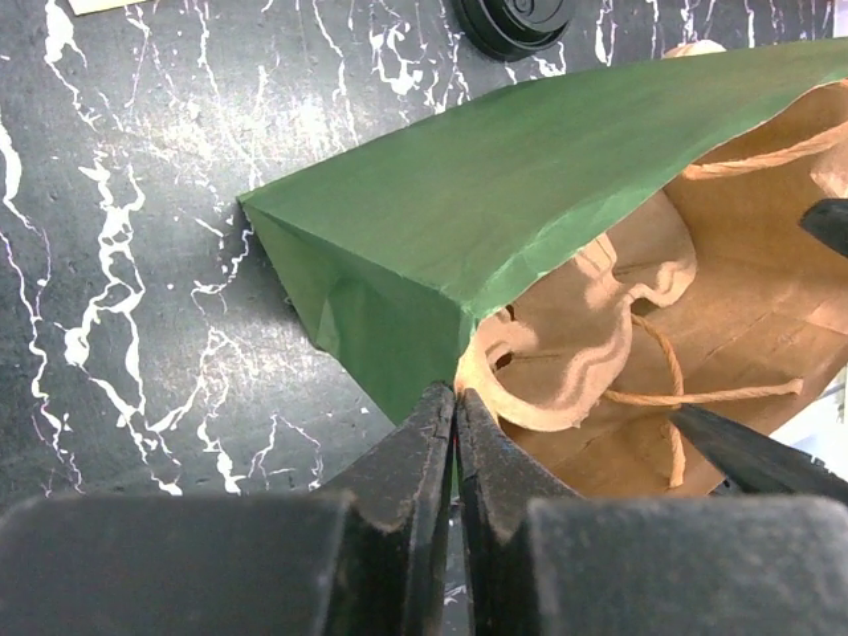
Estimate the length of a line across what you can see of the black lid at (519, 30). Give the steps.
Physical span ~ 6.8 cm
Opposite edges: (464, 30), (563, 30)
Span in pixels = 563 - 464 = 99 px
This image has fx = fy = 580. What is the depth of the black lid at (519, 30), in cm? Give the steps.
Depth = focal length * physical span / span in pixels = 580 * 6.8 / 99 = 39.8 cm
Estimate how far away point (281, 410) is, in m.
0.379
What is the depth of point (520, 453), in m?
0.095
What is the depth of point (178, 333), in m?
0.339
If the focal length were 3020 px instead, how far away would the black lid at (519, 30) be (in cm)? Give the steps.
Depth = focal length * physical span / span in pixels = 3020 * 6.8 / 99 = 207.4 cm
